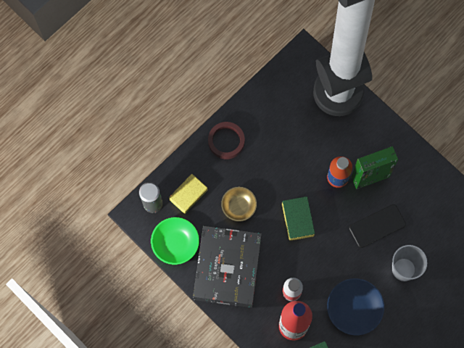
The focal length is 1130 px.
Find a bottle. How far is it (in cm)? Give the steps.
Position in the image: (339, 172)
Edges: (329, 168), (349, 175)
Size in pixels = sqrt((349 - 329)**2 + (175 - 168)**2) = 21 px
Real size ~ 5.7 cm
Distance from the camera = focal length * real size / size in pixels = 1130 * 5.7 / 21 = 306.7 cm
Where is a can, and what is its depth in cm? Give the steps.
Position in the image: (151, 197)
Edges: (141, 200), (160, 194)
Size in pixels = sqrt((160 - 141)**2 + (200 - 194)**2) = 20 px
Real size ~ 5.3 cm
Distance from the camera = focal length * real size / size in pixels = 1130 * 5.3 / 20 = 299.4 cm
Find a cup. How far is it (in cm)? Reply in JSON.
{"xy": [409, 263], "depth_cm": 300.9}
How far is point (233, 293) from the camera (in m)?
2.940
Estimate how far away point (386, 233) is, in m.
3.026
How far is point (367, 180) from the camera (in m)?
3.004
